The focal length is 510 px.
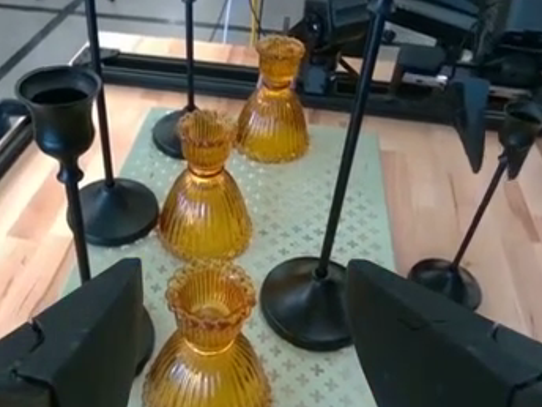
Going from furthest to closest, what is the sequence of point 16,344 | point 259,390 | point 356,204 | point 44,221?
point 44,221
point 356,204
point 259,390
point 16,344

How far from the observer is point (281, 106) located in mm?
430

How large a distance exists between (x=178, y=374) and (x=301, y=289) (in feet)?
0.310

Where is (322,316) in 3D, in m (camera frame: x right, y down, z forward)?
(0.029, 0.068, 0.316)

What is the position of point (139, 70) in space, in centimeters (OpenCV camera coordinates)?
(-21.3, -21.5, 79.8)

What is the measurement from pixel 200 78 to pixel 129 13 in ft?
8.164

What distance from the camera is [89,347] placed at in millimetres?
68

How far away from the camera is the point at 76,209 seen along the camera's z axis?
0.226m

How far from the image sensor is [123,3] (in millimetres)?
3055

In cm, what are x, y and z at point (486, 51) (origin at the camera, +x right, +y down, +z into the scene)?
(18.1, -13.0, 45.9)

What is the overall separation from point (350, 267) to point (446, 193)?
571 mm

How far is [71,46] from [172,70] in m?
2.181

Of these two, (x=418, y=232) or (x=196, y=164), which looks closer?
(x=196, y=164)

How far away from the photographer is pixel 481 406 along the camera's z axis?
0.224 ft

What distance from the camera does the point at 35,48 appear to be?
260.9cm

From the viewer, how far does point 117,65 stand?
0.797m

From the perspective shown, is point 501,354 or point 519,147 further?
point 519,147

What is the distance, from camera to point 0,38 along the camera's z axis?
104.11 inches

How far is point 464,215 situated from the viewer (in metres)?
0.622

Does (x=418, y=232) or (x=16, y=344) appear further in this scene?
(x=418, y=232)

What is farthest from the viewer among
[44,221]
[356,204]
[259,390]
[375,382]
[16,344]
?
[44,221]

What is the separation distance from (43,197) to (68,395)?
22.21 inches

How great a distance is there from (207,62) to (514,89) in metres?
0.488
